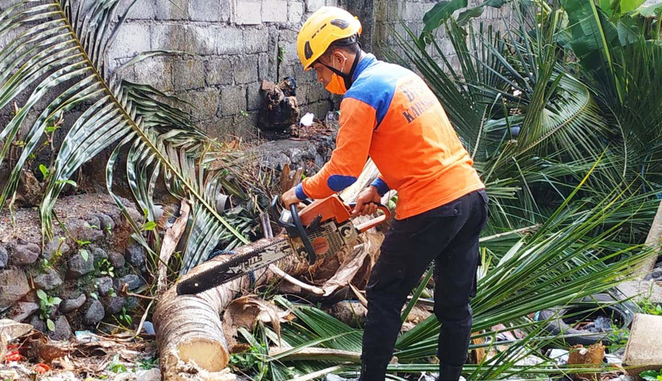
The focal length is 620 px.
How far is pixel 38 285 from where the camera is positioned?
9.50ft

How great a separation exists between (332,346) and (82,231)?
138 cm

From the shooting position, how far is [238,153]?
4383 mm

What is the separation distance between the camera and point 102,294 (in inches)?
126

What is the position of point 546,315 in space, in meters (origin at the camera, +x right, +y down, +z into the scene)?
(1.28, 0.74, 3.68)

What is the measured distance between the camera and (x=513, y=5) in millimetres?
5785

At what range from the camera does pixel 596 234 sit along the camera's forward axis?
4449 millimetres

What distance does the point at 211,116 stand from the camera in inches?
181

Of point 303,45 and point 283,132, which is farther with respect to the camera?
point 283,132

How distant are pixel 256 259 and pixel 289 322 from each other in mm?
523

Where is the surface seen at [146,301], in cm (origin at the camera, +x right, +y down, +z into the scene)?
(-103, 62, 345)

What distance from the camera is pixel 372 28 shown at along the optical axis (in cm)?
629

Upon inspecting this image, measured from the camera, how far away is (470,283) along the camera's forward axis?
2703 millimetres

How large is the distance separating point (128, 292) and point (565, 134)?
128 inches

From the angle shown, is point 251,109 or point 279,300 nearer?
point 279,300

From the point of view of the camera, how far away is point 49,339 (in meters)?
2.88

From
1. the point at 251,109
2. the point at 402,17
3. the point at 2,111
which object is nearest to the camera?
the point at 2,111

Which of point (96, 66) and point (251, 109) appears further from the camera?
point (251, 109)

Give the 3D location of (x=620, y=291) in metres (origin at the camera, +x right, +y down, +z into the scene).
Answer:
(1.65, 0.58, 3.53)

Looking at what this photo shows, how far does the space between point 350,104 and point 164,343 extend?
4.36ft

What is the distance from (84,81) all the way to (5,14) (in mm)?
522

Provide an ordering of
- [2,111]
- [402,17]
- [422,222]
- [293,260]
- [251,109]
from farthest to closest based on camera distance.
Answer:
[402,17] → [251,109] → [293,260] → [2,111] → [422,222]

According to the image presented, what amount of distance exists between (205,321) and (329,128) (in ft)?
10.7
